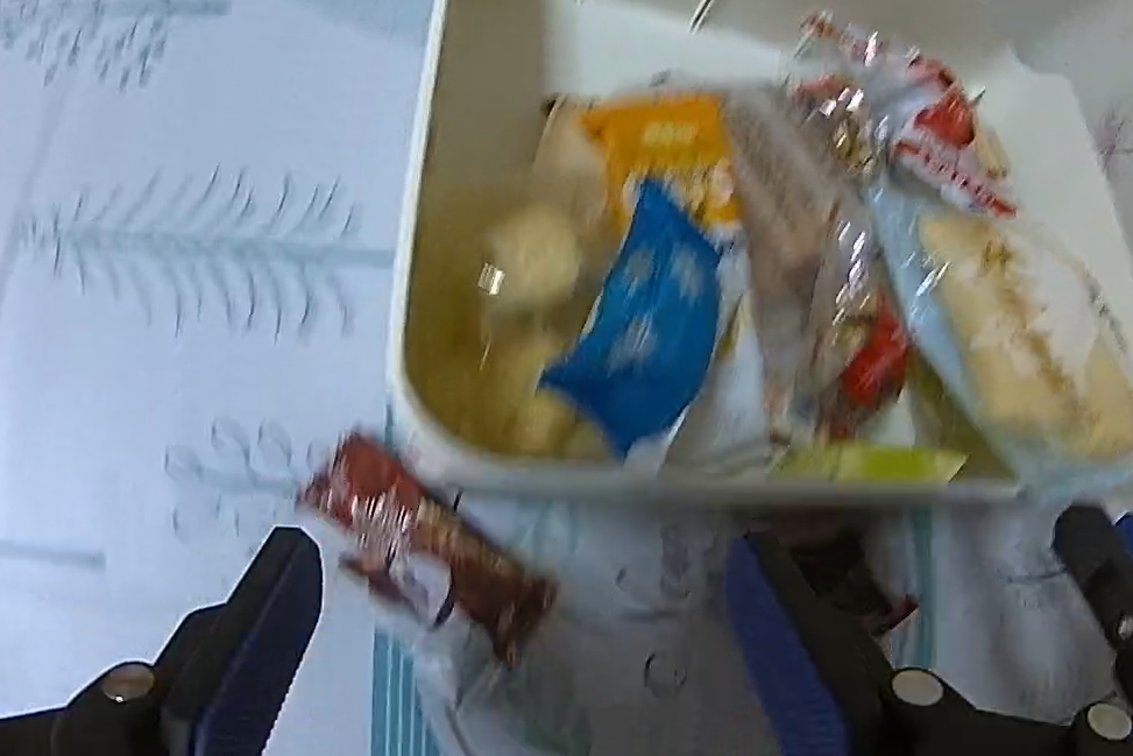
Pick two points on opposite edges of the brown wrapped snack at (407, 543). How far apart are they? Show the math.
Real size ~ 8.5 cm
Edge pixels: (321, 472), (527, 641)
Apparent size = sqrt((527 - 321)**2 + (641 - 472)**2) = 266 px
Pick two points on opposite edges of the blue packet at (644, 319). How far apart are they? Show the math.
Real size ~ 3.5 cm
Edge pixels: (597, 297), (714, 353)
Apparent size = sqrt((714 - 597)**2 + (353 - 297)**2) = 130 px
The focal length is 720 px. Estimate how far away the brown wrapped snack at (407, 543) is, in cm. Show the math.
Depth = focal length * real size / apparent size = 720 * 8.5 / 266 = 23.0 cm
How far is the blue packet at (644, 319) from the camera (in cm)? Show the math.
Depth = focal length * real size / apparent size = 720 * 3.5 / 130 = 19.4 cm
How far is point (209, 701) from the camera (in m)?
0.075
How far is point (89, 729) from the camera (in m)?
0.067
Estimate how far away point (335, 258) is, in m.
0.242
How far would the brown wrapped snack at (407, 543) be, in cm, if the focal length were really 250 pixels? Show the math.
Depth = focal length * real size / apparent size = 250 * 8.5 / 266 = 8.0 cm
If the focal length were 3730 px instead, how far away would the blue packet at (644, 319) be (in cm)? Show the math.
Depth = focal length * real size / apparent size = 3730 * 3.5 / 130 = 100.4 cm
